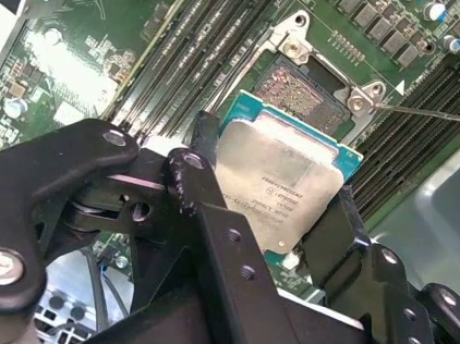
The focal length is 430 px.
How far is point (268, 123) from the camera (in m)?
0.133
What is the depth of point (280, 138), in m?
0.130
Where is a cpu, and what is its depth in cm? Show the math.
Location: (281, 174)
Edges: (216, 149), (323, 210)
Span in pixels = sqrt((323 - 216)^2 + (210 - 149)^2) = 123 px
Real span: about 4.1 cm
Depth = focal length * real span / span in pixels = 430 * 4.1 / 123 = 14.3 cm
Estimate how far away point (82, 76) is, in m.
0.228
